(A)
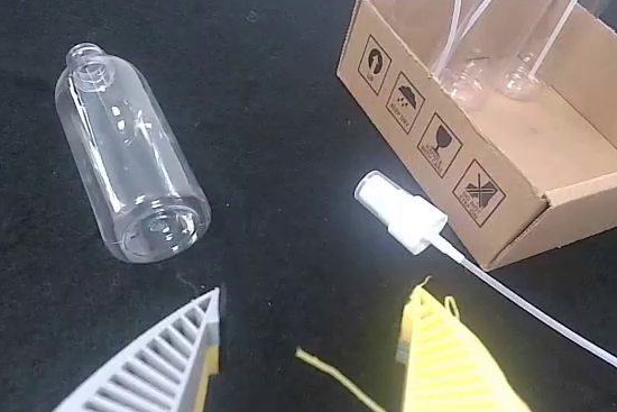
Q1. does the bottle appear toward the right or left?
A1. Left.

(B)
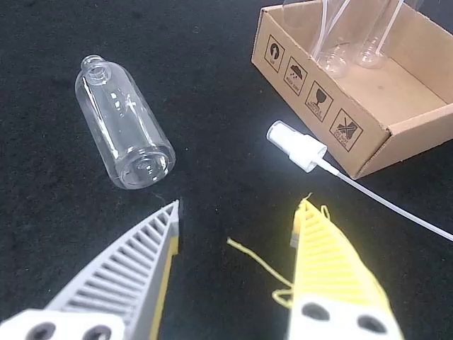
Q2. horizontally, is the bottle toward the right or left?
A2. Left.

